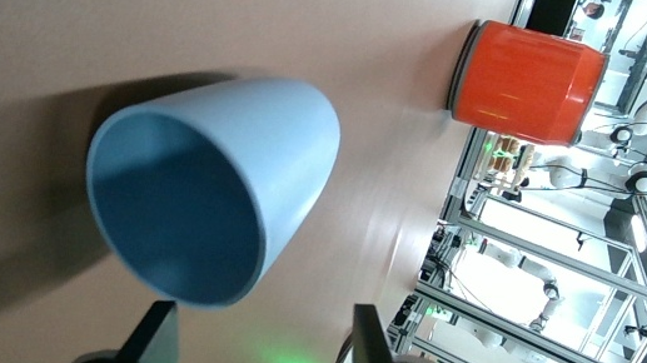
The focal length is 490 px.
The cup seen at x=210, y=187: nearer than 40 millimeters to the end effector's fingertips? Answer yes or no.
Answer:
No.
